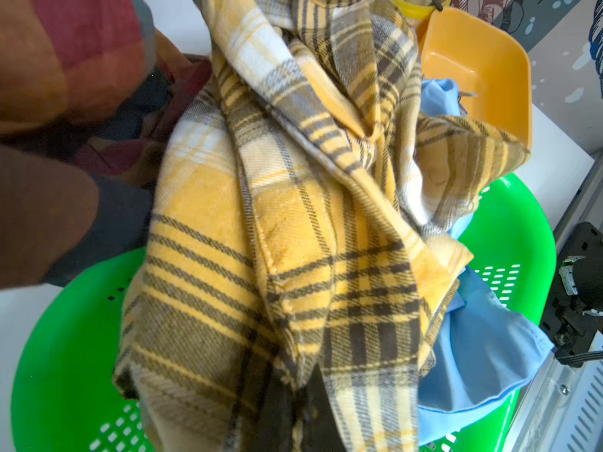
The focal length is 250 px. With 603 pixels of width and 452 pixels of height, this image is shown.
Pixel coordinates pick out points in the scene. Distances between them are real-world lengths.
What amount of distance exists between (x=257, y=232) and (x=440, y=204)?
0.375 feet

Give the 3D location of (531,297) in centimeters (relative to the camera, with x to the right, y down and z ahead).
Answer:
(18.8, 5.4, 21.9)

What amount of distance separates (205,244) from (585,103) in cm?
71.4

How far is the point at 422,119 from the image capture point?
168mm

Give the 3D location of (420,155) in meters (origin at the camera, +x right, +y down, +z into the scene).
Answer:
(0.074, -0.041, 0.161)

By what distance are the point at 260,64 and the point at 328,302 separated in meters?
0.10

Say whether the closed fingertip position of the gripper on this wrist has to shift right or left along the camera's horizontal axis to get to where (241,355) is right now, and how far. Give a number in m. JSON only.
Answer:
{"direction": "left", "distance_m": 0.017}

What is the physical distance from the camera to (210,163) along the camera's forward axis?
0.11m

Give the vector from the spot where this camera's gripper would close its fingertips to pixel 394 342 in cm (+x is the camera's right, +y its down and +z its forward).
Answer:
(3.9, -0.8, 0.1)

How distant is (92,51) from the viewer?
8.7 cm

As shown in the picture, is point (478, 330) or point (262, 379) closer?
point (262, 379)

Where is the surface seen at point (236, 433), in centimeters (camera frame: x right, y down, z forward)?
(-2.2, 6.5, 8.5)

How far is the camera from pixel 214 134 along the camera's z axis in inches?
4.63

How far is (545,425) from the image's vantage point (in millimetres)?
286

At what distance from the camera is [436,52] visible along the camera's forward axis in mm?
446

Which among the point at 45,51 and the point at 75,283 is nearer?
the point at 45,51

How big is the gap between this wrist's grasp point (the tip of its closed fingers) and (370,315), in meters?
0.04

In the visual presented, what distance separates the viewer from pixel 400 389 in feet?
0.32

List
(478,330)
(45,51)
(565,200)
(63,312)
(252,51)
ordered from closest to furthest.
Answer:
1. (45,51)
2. (252,51)
3. (63,312)
4. (478,330)
5. (565,200)

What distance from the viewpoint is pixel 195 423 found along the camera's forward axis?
0.08 metres

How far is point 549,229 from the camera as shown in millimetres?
245

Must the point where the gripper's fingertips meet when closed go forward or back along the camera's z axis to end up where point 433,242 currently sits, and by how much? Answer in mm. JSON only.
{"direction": "forward", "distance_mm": 50}

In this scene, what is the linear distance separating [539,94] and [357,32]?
2.000 feet

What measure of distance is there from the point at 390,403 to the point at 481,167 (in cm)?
12.5

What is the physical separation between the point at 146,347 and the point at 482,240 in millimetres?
318

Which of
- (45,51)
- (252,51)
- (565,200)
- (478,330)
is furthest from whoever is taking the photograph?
(565,200)

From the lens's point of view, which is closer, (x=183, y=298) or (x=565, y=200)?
(x=183, y=298)
